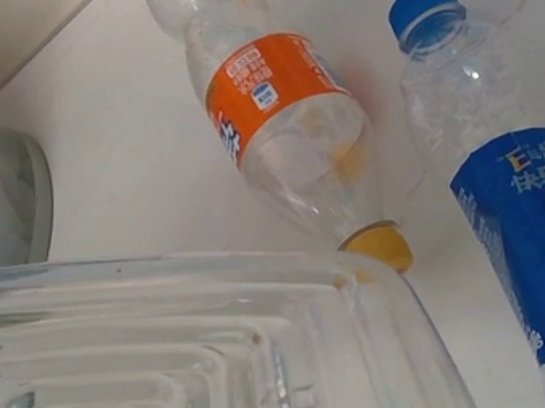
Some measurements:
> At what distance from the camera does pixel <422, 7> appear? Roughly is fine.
Estimated at 0.29 metres.
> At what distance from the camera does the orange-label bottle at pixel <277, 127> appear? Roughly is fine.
Estimated at 0.30 metres.
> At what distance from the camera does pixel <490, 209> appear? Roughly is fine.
Estimated at 0.23 metres.
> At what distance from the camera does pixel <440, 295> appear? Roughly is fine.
Estimated at 0.31 metres.
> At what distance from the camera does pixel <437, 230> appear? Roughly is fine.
Estimated at 0.31 metres.
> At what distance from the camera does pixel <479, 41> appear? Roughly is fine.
Estimated at 0.27 metres.
